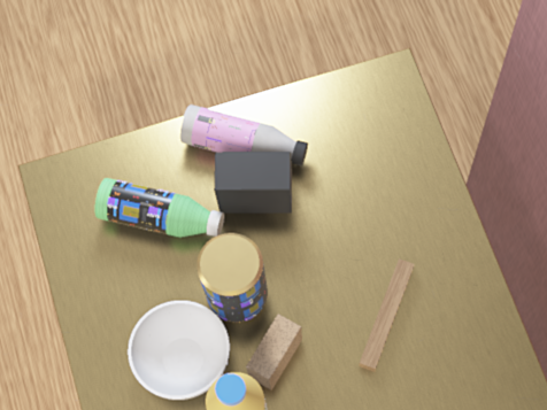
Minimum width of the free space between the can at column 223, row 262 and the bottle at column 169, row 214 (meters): 0.032 meters
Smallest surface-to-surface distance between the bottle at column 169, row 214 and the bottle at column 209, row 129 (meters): 0.071 meters
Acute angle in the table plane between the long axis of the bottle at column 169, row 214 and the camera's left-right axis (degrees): 15 deg
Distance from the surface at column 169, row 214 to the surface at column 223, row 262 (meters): 0.126 meters
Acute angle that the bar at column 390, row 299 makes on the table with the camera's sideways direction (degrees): 68 deg
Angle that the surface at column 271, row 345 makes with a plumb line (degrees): 90 deg
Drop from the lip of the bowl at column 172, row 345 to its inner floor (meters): 0.041 meters
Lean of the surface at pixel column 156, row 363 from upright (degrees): 60 deg
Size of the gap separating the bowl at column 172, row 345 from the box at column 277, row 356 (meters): 0.024 meters
